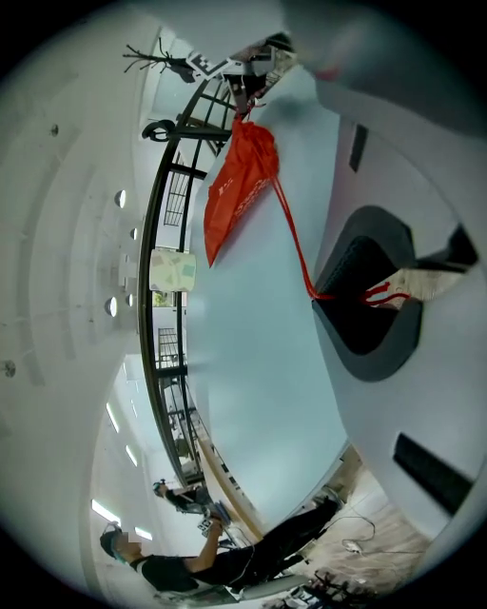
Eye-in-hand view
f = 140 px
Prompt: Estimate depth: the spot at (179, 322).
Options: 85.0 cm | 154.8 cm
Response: 85.0 cm

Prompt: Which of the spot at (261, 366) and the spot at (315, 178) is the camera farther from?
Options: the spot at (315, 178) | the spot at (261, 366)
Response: the spot at (261, 366)

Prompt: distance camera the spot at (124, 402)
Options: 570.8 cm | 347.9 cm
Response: 347.9 cm

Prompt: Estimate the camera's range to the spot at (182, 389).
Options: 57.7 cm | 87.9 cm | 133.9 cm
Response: 87.9 cm

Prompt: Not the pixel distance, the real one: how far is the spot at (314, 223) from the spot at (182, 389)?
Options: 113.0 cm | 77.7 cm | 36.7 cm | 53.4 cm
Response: 113.0 cm

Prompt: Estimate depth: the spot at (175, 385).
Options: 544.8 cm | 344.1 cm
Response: 344.1 cm

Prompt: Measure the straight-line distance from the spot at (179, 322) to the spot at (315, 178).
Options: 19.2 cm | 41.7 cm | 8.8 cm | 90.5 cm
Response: 90.5 cm

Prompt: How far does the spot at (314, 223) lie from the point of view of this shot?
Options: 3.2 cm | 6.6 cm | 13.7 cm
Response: 13.7 cm

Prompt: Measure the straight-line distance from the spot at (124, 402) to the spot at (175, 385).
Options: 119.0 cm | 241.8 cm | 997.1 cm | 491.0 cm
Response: 241.8 cm

